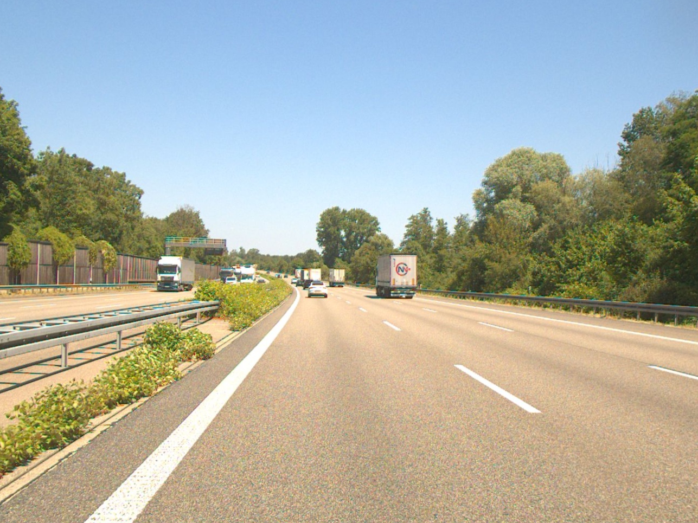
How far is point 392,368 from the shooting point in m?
15.6

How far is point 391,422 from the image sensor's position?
967cm

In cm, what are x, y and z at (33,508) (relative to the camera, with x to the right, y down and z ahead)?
(-210, 157, 579)

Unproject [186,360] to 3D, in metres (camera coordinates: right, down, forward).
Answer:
(-3.14, 1.82, 16.83)

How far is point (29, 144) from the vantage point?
225 ft

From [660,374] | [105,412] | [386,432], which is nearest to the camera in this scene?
[386,432]

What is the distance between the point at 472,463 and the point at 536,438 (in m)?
1.51

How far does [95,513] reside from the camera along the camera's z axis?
18.6 ft

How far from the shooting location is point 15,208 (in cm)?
6657

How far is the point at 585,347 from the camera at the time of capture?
20962 mm

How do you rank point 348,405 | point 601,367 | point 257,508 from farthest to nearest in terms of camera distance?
point 601,367, point 348,405, point 257,508

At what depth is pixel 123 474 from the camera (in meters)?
6.81

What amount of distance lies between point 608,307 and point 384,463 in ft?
139

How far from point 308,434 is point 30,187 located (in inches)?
2676

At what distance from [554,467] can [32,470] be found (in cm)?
432

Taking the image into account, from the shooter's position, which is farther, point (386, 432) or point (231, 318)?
point (231, 318)

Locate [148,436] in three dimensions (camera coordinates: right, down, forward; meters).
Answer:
(-1.96, 1.64, 8.54)

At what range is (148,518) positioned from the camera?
5605 mm

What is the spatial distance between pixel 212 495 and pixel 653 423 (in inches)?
218

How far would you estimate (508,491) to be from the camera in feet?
21.3

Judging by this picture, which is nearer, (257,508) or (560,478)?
(257,508)

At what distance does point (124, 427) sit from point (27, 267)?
208ft
